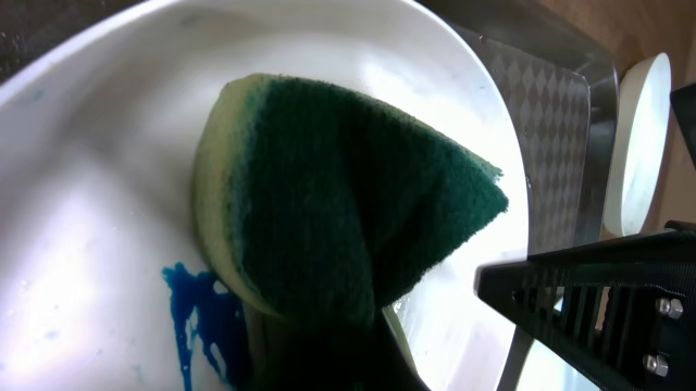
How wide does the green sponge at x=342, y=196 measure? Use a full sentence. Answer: The true width of the green sponge at x=342, y=196 is 63 mm.
